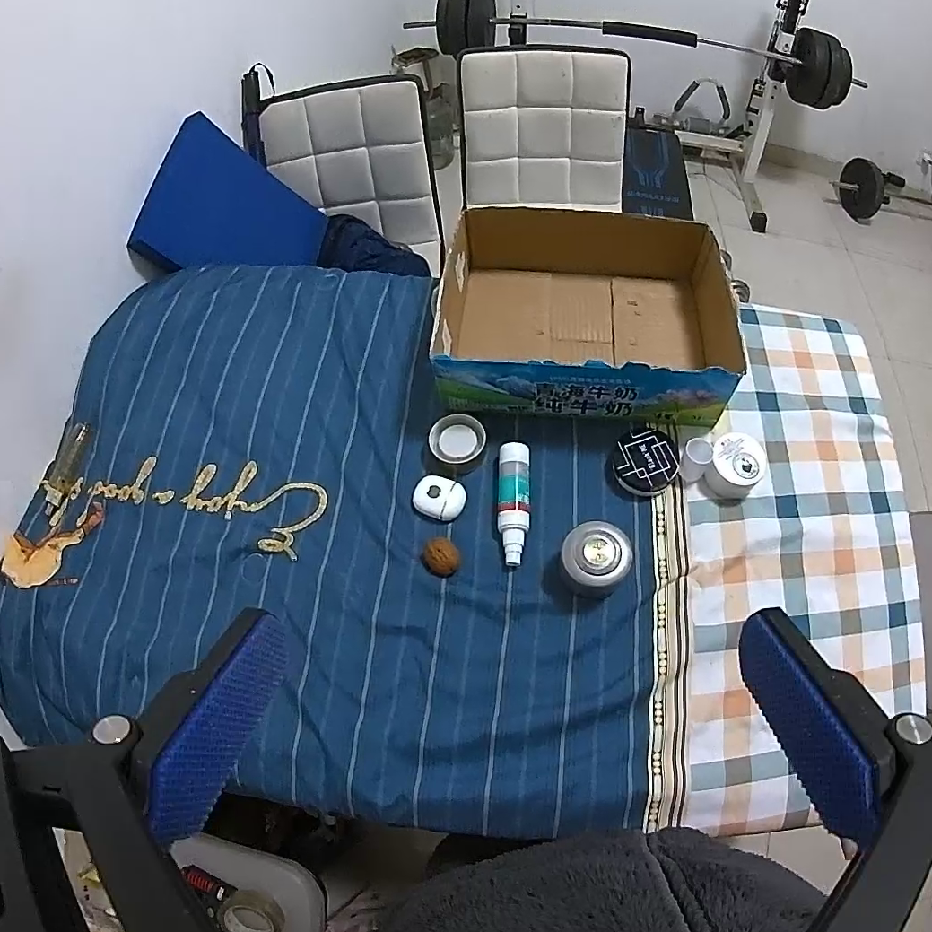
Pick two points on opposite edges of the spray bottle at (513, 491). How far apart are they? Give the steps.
Physical span ≈ 13.5 cm
Opposite edges: (513, 442), (513, 567)
Apparent span = 567 − 442 = 125 px
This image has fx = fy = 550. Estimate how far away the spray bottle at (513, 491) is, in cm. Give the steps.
Distance = focal length × physical span / apparent span = 550 × 13.5 / 125 = 59.4 cm
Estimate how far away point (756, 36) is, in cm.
158.7
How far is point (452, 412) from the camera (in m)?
0.647
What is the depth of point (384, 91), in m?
0.942
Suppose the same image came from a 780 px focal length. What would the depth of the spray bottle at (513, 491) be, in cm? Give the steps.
Distance = focal length × physical span / apparent span = 780 × 13.5 / 125 = 84.2 cm
